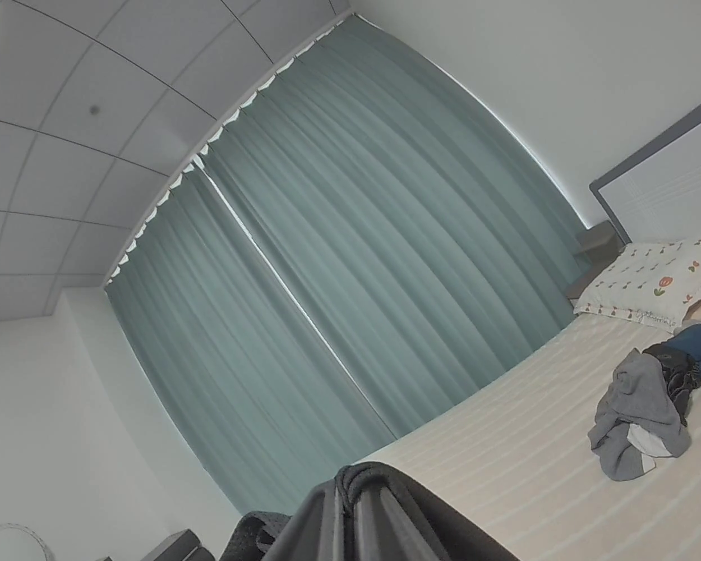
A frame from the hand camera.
Input: Compute the depth of the point at (239,170) in camera coordinates. Say it as you would aloud.
Output: two hundred four centimetres
Input: distance camera the point at (198,159)
Say it as you would aloud.
Output: two hundred fifteen centimetres
Input: Depth reading at the point at (134,549)? Say it as you would aloud.
Output: one hundred twenty centimetres
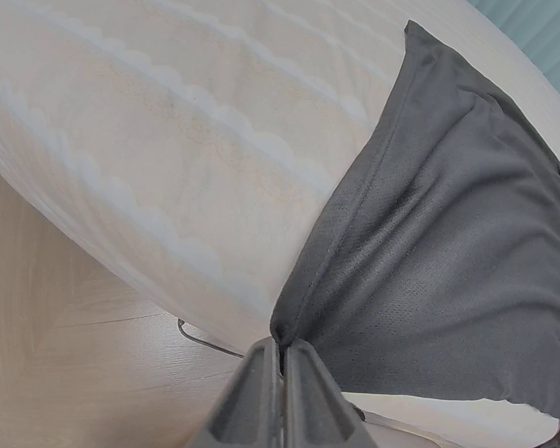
Input: Compute the depth of the point at (142,20) in camera coordinates. Say it as you would aloud.
Output: fifteen centimetres
Input: distance camera the point at (243,327)
Say it as you would aloud.
Output: fourteen centimetres
Input: Depth reading at the point at (484,224)? Say it as you would aloud.
Output: seventeen centimetres
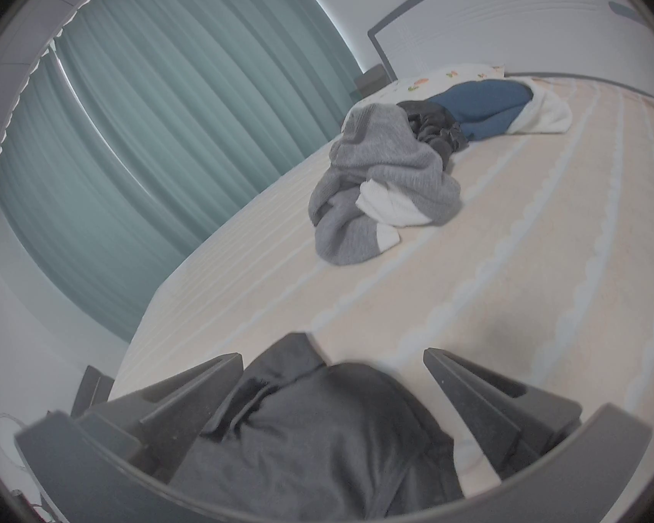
Input: Compute the depth of the point at (215,203) in camera coordinates. Say it as you would aloud.
Output: one hundred twenty-three centimetres
Input: distance camera the point at (200,154)
Say it as you would aloud.
Output: one hundred four centimetres
Input: Depth reading at the point at (402,272)? Say it as you would aloud.
Output: eighteen centimetres
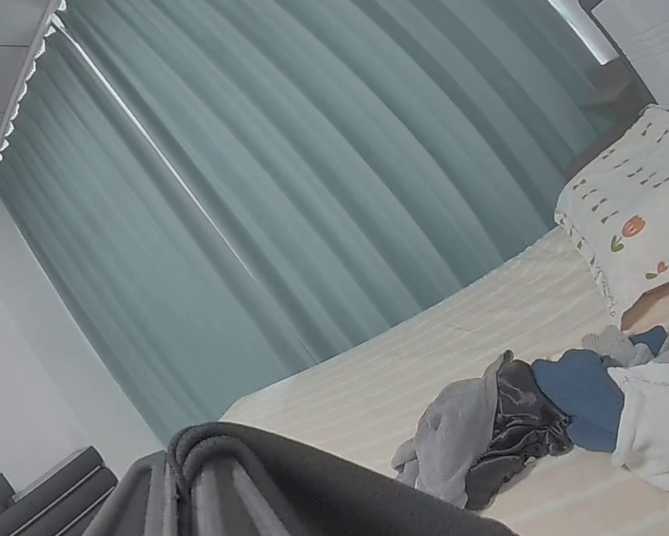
Input: Compute the depth of the point at (504,426) in camera coordinates. Say it as you would aloud.
Output: fifty-nine centimetres
Input: distance camera the point at (174,178)
Say it as you would aloud.
Output: one hundred ninety-six centimetres
Input: Depth reading at the point at (427,329)? Say it as you would aloud.
Output: one hundred thirty centimetres
